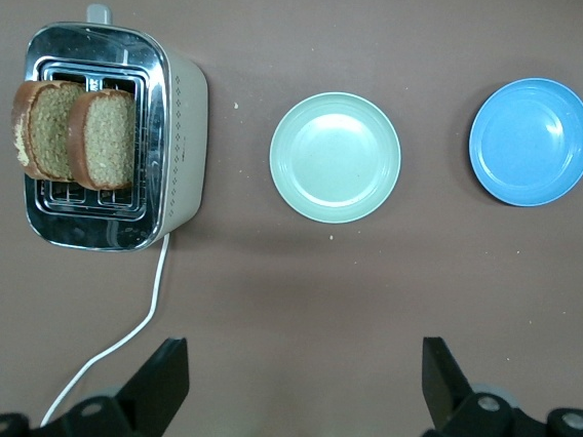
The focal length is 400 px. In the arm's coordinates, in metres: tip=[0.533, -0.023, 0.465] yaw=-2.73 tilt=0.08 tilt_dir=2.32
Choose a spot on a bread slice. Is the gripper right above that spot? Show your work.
Bread slice: pixel (42, 103)
Where the gripper would land: (317, 185)
Gap right in the image ≈ -0.271 m
Gap up in the image ≈ 0.119 m
Image right, in the arm's axes = (cos(yaw), sin(yaw)) = (cos(-2.73), sin(-2.73)) = (-0.916, -0.400)
Image up, in the arm's axes = (-sin(yaw), cos(yaw)) = (0.400, -0.916)
Move = gap right × image right + gap up × image up = -0.271 × (-0.916, -0.400) + 0.119 × (0.400, -0.916) = (0.296, -0.001) m
Target = tip + move = (0.533, -0.023) + (0.296, -0.001) = (0.829, -0.024) m
Length of the move = √(0.296² + (-0.001)²) = 0.296 m
Lined up (within 0.02 m)? 0.296 ≥ 0.02, so no
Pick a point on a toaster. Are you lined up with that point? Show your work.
Toaster: pixel (99, 54)
Where the gripper would land: (317, 185)
Gap right in the image ≈ -0.228 m
Gap up in the image ≈ 0.172 m
Image right, in the arm's axes = (cos(yaw), sin(yaw)) = (cos(-2.73), sin(-2.73)) = (-0.916, -0.400)
Image up, in the arm's axes = (-sin(yaw), cos(yaw)) = (0.400, -0.916)
Move = gap right × image right + gap up × image up = -0.228 × (-0.916, -0.400) + 0.172 × (0.400, -0.916) = (0.278, -0.066) m
Target = tip + move = (0.533, -0.023) + (0.278, -0.066) = (0.811, -0.089) m
Length of the move = √(0.278² + (-0.066)²) = 0.286 m
Lined up (within 0.02 m)? 0.286 ≥ 0.02, so no
